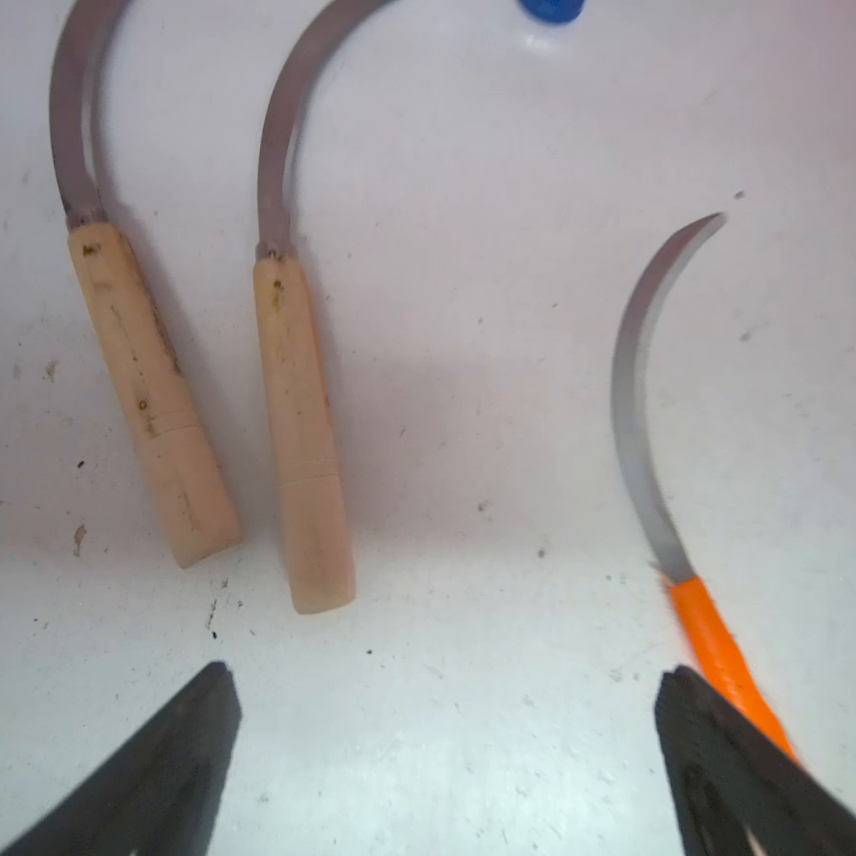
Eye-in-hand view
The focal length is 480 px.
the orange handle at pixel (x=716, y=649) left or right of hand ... right
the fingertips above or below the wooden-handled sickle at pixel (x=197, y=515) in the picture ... below
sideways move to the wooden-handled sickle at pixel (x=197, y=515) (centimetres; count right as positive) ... -8.3
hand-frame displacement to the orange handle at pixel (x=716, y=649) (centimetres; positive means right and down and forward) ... (11.2, 7.7, 7.1)
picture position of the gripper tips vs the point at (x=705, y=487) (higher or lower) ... lower
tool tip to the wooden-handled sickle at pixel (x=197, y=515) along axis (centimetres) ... 7.0
